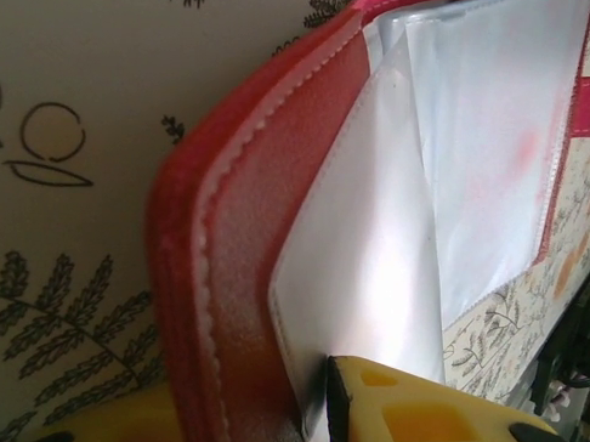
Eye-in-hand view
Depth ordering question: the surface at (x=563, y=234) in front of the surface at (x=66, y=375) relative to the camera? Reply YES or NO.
NO.
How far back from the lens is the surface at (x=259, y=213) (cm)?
Approx. 6.0 cm.
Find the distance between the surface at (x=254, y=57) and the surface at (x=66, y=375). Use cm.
Approx. 5.5 cm.
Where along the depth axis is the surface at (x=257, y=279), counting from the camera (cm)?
Approx. 6.2 cm.
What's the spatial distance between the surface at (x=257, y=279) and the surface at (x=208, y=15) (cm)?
Approx. 3.8 cm.
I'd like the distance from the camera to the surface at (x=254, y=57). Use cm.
Approx. 7.4 cm.
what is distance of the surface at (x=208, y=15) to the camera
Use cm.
Approx. 6.6 cm.
